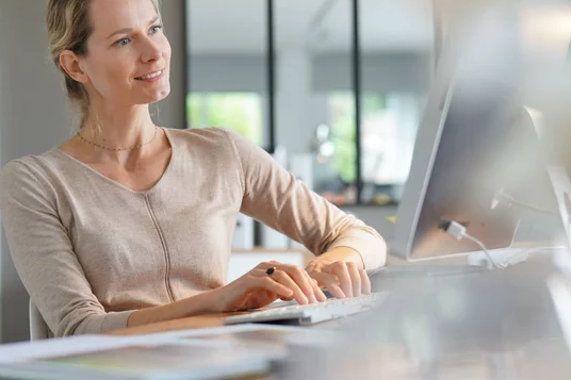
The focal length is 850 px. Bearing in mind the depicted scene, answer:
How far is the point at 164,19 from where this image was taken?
3944mm

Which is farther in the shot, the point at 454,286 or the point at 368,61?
the point at 368,61

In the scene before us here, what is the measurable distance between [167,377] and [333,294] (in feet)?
2.36

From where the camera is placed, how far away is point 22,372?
1.86 feet

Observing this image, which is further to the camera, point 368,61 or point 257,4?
point 368,61

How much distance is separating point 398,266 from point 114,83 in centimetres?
67

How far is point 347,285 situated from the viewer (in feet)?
4.02

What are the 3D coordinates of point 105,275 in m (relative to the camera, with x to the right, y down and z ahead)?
(-0.32, 0.15, 1.54)

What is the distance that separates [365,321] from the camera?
0.46 m

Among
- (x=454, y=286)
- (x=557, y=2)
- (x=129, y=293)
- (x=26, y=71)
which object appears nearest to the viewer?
(x=454, y=286)

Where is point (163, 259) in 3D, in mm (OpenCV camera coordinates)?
(-227, 129, 1582)

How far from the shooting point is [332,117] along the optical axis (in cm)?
494

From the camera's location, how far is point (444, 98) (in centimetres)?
107

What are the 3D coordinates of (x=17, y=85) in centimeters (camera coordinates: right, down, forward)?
(-120, -47, 379)

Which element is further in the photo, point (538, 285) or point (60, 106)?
point (60, 106)

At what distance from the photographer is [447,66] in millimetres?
1026

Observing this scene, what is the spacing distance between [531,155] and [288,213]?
0.97 m

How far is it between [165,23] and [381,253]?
2.54 metres

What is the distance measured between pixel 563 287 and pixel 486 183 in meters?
0.25

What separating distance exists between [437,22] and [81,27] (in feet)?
4.82

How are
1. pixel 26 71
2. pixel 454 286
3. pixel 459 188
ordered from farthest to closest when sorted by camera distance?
pixel 26 71 > pixel 459 188 > pixel 454 286

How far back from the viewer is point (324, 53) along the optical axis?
497cm

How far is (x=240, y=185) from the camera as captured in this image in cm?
178
